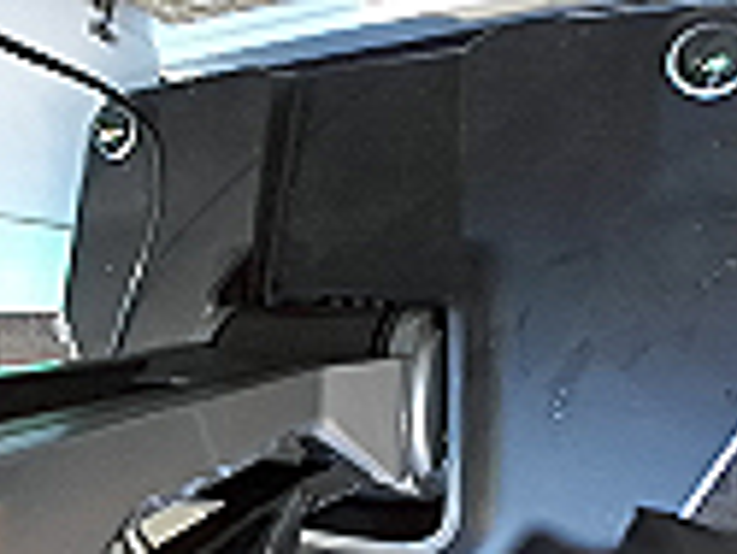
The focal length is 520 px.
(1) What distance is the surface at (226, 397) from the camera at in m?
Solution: 0.181 meters
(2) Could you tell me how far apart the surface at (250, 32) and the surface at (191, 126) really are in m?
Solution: 0.288 meters
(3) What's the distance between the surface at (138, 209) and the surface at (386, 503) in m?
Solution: 0.368 meters
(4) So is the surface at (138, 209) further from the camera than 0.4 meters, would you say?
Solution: yes
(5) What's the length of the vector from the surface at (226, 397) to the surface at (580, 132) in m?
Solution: 0.332 meters
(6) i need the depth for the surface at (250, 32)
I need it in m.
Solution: 0.729 meters
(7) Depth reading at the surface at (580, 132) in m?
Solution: 0.388 meters
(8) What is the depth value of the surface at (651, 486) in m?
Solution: 0.334 meters
